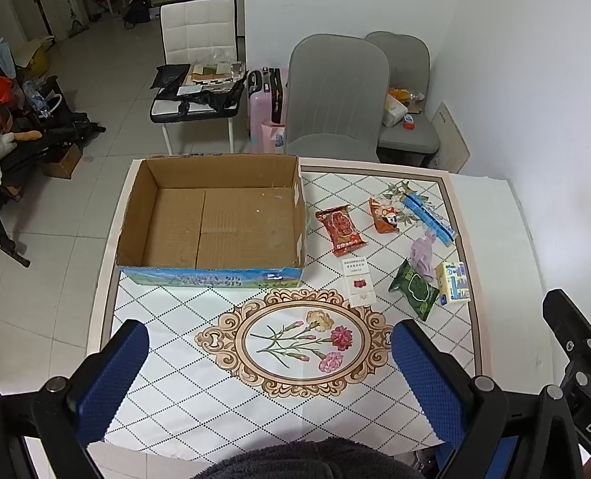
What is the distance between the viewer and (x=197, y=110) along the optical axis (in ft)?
4.006

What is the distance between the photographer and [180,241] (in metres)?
0.593

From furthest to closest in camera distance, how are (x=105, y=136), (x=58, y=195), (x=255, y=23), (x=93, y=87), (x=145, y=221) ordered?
(x=93, y=87) → (x=105, y=136) → (x=58, y=195) → (x=255, y=23) → (x=145, y=221)

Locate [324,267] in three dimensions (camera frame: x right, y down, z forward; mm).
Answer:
(62, 60, 611)

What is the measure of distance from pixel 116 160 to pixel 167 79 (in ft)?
2.214

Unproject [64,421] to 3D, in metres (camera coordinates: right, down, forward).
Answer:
(-0.058, 0.048, 0.047)

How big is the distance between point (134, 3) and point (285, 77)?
10.974 ft

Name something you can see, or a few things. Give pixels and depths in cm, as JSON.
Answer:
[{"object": "open cardboard box", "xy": [214, 216], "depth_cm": 63.0}, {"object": "oval flower motif", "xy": [305, 342], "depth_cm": 53.8}]

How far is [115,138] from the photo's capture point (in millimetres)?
1676

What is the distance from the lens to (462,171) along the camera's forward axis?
1134 millimetres

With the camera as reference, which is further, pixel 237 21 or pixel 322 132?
pixel 237 21

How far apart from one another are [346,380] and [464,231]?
1.606ft

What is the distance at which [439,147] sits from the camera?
1.287 m

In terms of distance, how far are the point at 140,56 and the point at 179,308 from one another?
290.7cm

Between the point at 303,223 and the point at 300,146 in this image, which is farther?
the point at 300,146

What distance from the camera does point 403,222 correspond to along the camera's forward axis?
0.684 m

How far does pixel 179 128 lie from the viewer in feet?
5.687

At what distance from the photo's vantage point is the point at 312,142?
1163 millimetres
